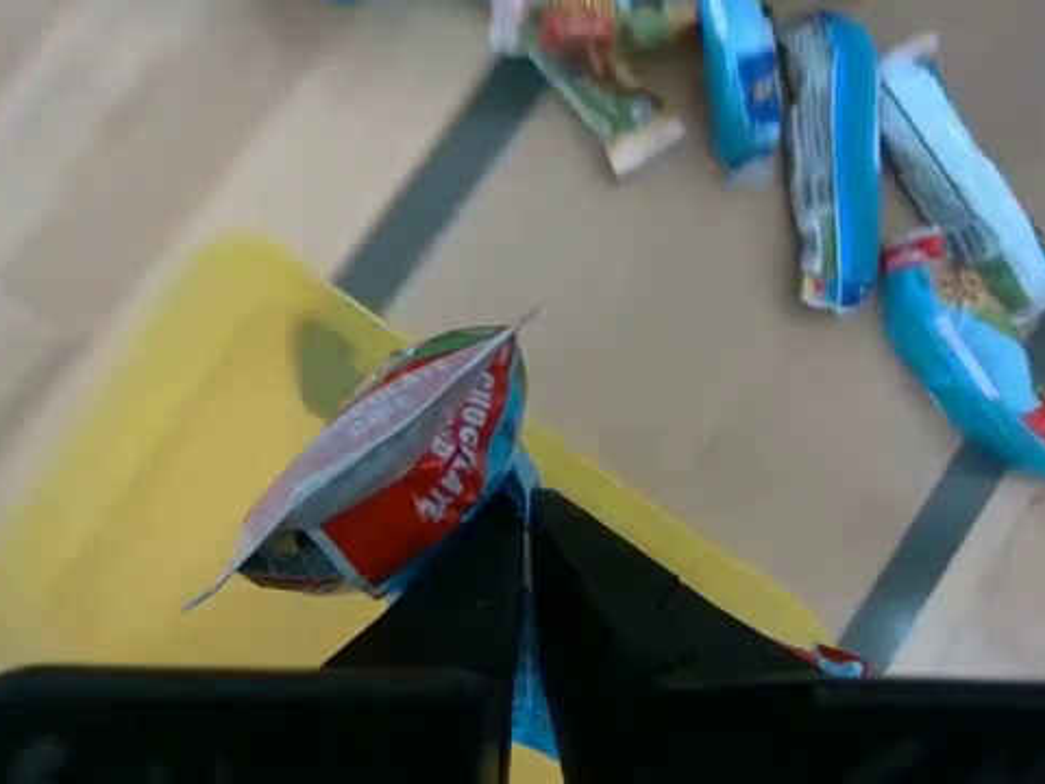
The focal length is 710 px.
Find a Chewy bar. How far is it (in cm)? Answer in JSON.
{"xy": [954, 184], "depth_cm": 30.1}
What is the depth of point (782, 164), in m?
0.316
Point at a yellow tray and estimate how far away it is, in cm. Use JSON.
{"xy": [247, 351], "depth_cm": 29.6}
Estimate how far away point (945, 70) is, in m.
0.326
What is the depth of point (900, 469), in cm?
31.4
